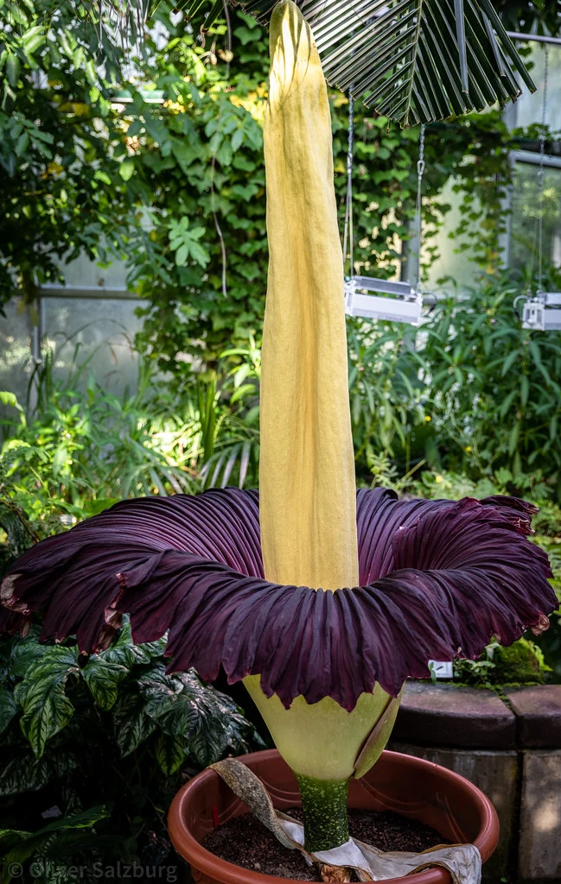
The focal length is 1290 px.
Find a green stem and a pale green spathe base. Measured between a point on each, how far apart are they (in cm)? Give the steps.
Green stem: at (324, 812), depth ≈ 284.5 cm
Pale green spathe base: at (320, 730), depth ≈ 271.3 cm
Offset across the image ≈ 21.2 cm
Depth offset = 284.5 - 271.3 = 13.2 cm
Straight-line distance = sqrt(offset across the image^2 + depth offset^2) = sqrt(21.2^2 + 13.2^2) = 25.0 cm
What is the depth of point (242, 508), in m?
3.172
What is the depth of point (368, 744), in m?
2.770
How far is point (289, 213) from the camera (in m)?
2.724
